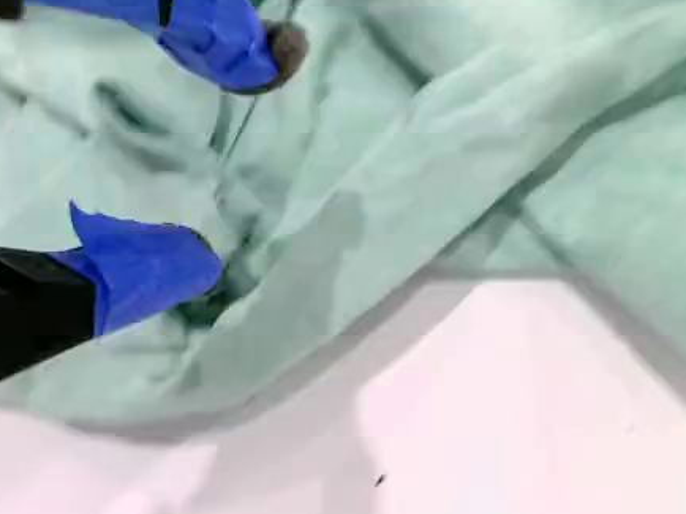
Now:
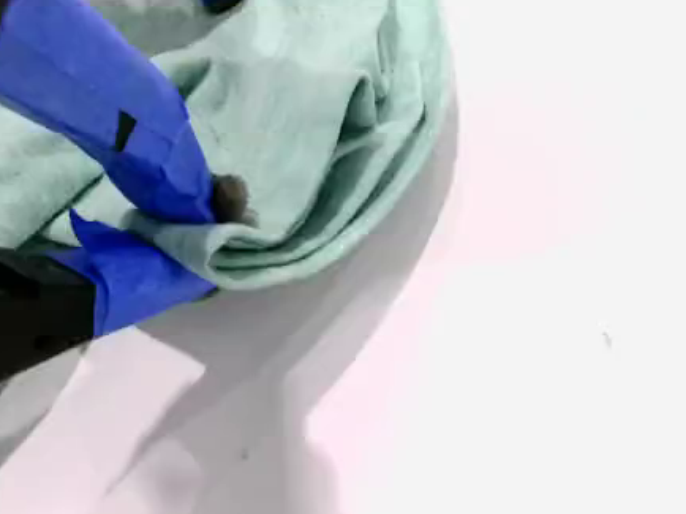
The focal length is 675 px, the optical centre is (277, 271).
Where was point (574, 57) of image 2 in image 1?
out of view
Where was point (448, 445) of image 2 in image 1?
out of view
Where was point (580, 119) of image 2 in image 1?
out of view
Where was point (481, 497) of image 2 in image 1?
out of view
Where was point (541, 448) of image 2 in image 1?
out of view
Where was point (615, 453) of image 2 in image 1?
out of view
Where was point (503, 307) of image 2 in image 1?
out of view
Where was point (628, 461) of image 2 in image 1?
out of view
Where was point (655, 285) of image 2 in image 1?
out of view
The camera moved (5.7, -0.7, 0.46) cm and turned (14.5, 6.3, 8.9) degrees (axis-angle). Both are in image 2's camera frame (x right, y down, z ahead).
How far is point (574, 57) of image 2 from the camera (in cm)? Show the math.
In image 1: out of view, so can't triangulate
Depth ≈ 16.6 cm
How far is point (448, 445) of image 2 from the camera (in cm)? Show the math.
In image 1: out of view, so can't triangulate
Depth ≈ 13.6 cm
